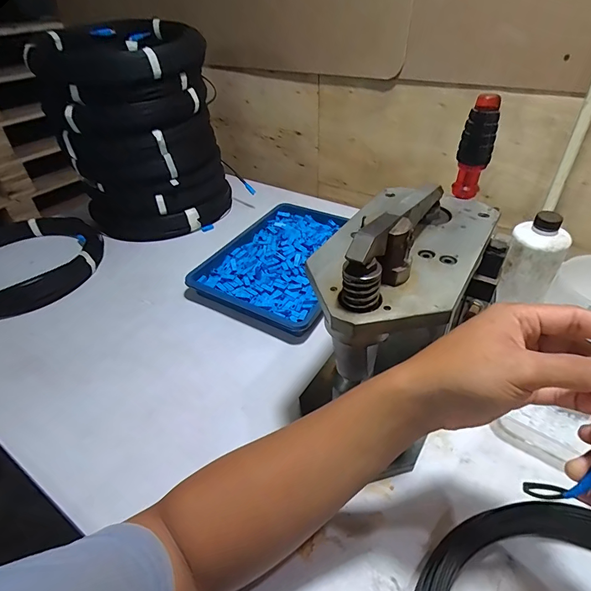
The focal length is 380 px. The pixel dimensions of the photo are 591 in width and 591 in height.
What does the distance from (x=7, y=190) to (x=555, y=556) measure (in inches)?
61.21

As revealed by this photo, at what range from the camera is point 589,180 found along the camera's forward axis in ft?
2.287

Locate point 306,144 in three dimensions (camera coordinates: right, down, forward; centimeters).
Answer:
(2.9, -39.3, 99.1)

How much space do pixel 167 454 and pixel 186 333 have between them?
201 millimetres

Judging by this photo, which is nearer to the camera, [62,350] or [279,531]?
[279,531]

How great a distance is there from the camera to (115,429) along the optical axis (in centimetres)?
46.0

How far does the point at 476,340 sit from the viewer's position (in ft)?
0.828

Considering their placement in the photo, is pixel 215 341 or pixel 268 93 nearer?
pixel 215 341

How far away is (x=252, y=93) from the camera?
970 millimetres

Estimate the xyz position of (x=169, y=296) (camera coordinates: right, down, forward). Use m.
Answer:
(-0.223, 0.001, 0.672)

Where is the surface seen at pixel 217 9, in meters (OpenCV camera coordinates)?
(-0.183, -0.673, 0.897)

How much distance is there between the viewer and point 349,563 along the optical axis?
35.7 cm

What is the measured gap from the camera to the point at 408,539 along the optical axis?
0.370 meters

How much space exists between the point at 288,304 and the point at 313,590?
375 millimetres

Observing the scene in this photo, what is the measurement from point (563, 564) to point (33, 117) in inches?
56.12

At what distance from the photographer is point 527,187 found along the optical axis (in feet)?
2.525

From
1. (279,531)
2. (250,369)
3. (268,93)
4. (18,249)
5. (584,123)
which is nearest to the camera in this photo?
(279,531)

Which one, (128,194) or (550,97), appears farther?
(128,194)

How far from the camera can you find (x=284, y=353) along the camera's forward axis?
56.4cm

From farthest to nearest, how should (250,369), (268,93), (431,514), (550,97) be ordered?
(268,93), (550,97), (250,369), (431,514)

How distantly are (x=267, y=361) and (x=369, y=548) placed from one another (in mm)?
261

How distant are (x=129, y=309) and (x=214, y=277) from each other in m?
0.150

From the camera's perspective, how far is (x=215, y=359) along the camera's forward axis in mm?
550
